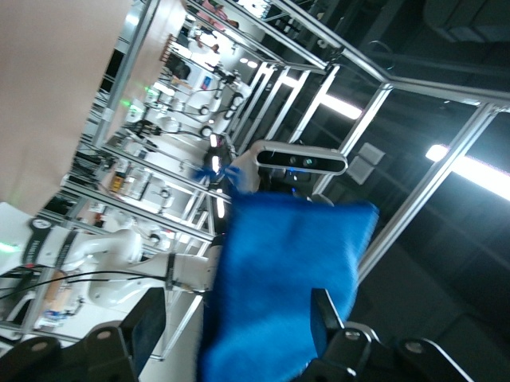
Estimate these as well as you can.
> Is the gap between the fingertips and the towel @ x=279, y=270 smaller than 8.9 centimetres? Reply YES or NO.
YES
